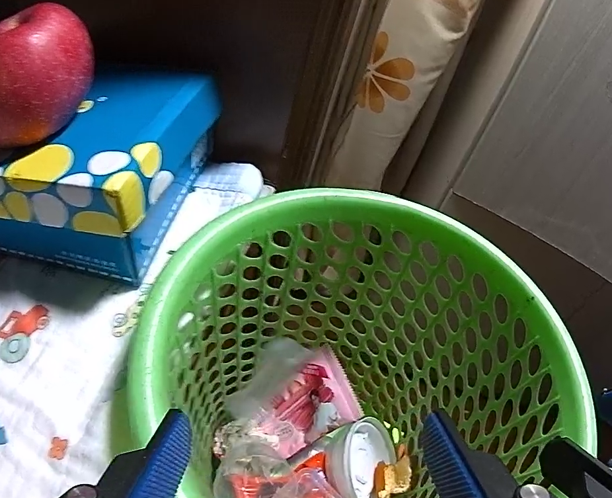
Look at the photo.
Q1. Can you tell if the green perforated plastic basket at (371,232) is more than 60 centimetres away from the camera?
A1. No.

Q2. how much further back is pixel (374,320) compared to pixel (149,157)
Roughly is fine. Say it as you would aloud.
A2. Fourteen centimetres.

Q3. closest to cam between pixel (508,411) and pixel (269,454)?
A3. Pixel (508,411).

Q4. pixel (572,389) or pixel (498,327) nearer to camera
A4. Pixel (572,389).

Q5. is pixel (529,321) further away than 59 centimetres from cam
A5. No.

